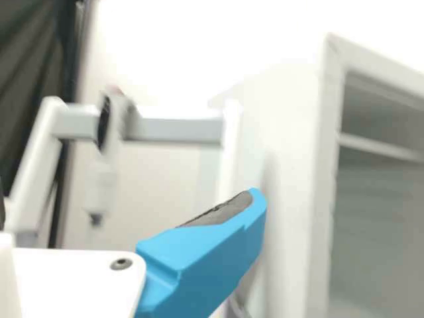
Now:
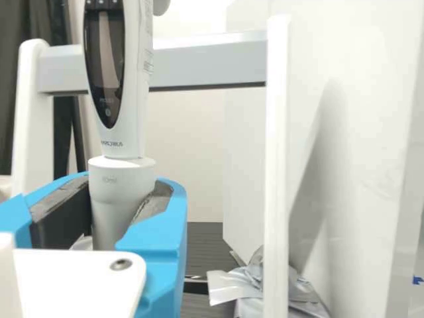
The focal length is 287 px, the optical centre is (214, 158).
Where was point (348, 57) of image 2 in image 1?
[279, 133]
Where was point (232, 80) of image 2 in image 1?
[199, 139]
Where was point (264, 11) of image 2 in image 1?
[230, 101]
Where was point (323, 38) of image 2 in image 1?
[265, 121]
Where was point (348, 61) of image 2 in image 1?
[279, 136]
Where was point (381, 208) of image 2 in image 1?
[298, 239]
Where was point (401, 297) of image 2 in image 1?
out of view
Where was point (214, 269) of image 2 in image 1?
out of view
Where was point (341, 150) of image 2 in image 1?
[275, 198]
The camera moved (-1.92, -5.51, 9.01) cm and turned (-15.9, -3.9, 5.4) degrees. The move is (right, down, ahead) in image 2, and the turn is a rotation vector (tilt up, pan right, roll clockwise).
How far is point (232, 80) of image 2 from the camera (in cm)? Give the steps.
Match in image 1: (199, 139)
Lens distortion: small
Without the rotation = (199, 139) rotated by (15.9, 3.9, -5.4) degrees = (213, 56)
Shift in y = 56 - 80 = -24 px
Pixels from centre = 56 - 158 = -102 px
Depth = (focal length * move down - pixels from centre * move ahead) / shift = (287 * (-5.51) - (-102) * 9.01) / (-24) = (-1581.37 - (-919.02)) / (-24) = -662.35 / (-24) = 27.6 cm
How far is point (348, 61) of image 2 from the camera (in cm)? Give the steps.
Match in image 1: (279, 136)
Lens distortion: small
Without the rotation = (279, 136) rotated by (15.9, 3.9, -5.4) degrees = (299, 43)
Shift in x = 299 - 348 = -49 px
Pixels from centre = 299 - 214 = 85 px
Depth = (focal length * move right - pixels from centre * move ahead) / shift = (287 * (-1.92) - 85 * 9.01) / (-49) = (-551.04 - 765.85) / (-49) = -1316.89 / (-49) = 26.9 cm
